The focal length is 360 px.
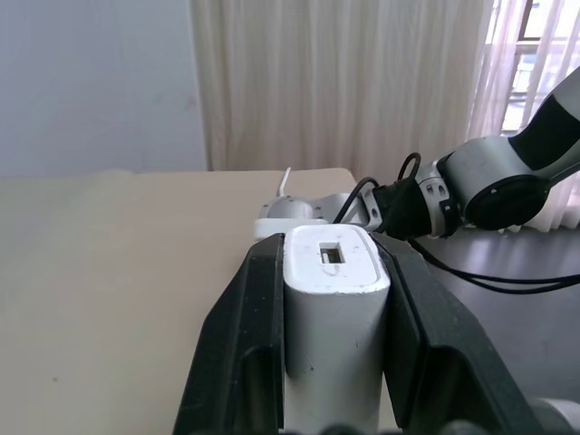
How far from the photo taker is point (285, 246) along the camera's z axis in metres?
0.089

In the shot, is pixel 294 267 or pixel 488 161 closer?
pixel 294 267

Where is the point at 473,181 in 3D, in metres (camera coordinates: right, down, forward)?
(0.155, -0.032, 0.301)

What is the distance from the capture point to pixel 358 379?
0.076 meters

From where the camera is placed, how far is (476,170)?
304 millimetres

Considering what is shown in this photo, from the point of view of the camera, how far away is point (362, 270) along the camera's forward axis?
76mm

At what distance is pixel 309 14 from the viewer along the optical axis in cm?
139.0

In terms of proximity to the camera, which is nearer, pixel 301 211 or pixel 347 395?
pixel 347 395

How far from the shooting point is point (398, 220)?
1.069 feet

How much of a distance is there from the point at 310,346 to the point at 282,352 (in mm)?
13

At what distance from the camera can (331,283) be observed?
72mm

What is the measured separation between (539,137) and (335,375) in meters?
0.300

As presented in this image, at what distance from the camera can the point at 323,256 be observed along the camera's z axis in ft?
0.279

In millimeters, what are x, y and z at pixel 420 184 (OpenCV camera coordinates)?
(119, -31, 323)

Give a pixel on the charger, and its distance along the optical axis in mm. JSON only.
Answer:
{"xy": [334, 308], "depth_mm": 70}

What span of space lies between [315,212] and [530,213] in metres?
0.187

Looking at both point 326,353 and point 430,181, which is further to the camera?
point 430,181
